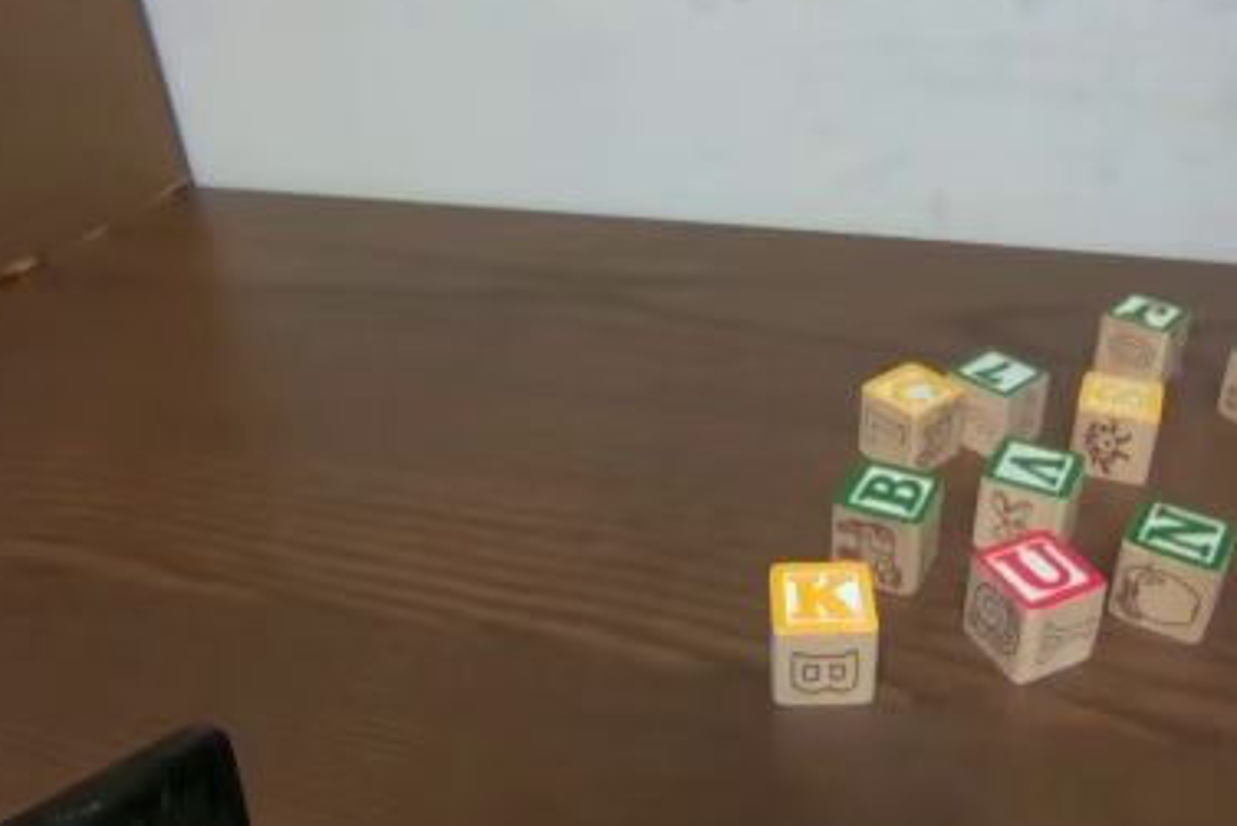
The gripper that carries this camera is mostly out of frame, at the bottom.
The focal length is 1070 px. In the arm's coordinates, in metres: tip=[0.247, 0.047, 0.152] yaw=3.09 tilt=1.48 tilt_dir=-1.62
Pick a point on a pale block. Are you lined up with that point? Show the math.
Pale block: at (824, 613)
Going straight down, the gripper lands: below the image
Error right in the image ≈ 0.021 m
Error up in the image ≈ 0.167 m
Image right, in the arm's axes = (cos(yaw), sin(yaw)) = (cos(3.09), sin(3.09)) = (-0.999, 0.052)
Image up, in the arm's axes = (-sin(yaw), cos(yaw)) = (-0.052, -0.999)
Move = error right × image right + error up × image up = 0.021 × (-0.999, 0.052) + 0.167 × (-0.052, -0.999) = (-0.030, -0.166) m
Goal = tip + move = (0.247, 0.047) + (-0.030, -0.166) = (0.217, -0.119) m
Length of the move = √((-0.030)² + (-0.166)²) = 0.169 m
Lined up (within 0.02 m)? 0.169 ≥ 0.02, so no
